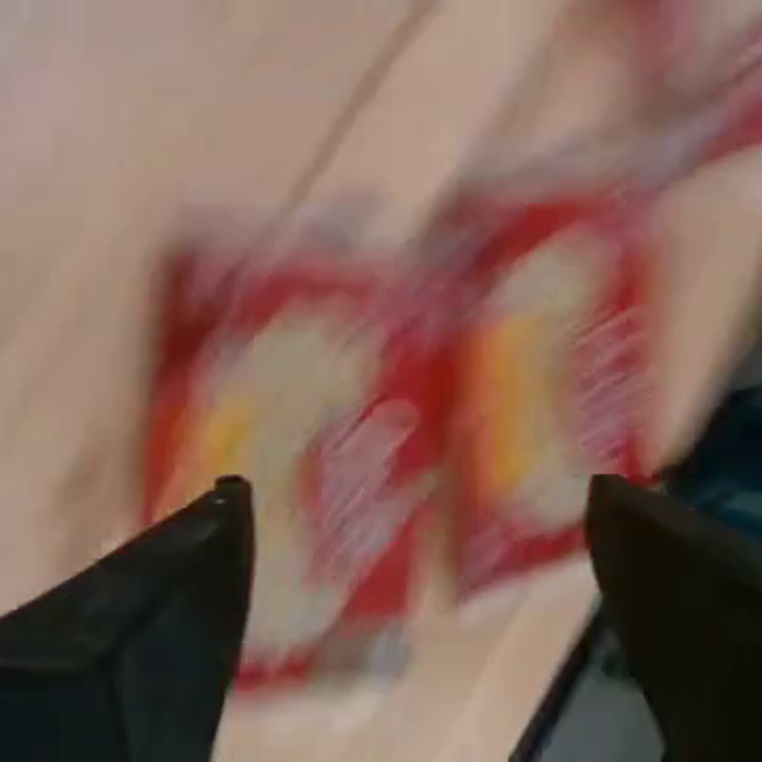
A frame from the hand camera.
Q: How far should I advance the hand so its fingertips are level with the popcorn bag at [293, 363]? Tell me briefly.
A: Estimated 5in.
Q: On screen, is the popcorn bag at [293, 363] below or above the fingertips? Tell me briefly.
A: The popcorn bag at [293, 363] appears above the fingertips in the frame.
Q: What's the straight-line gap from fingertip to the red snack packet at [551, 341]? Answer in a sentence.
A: I'd put it at 7in.
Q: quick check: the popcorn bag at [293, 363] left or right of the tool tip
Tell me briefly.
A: From what I can see, left.
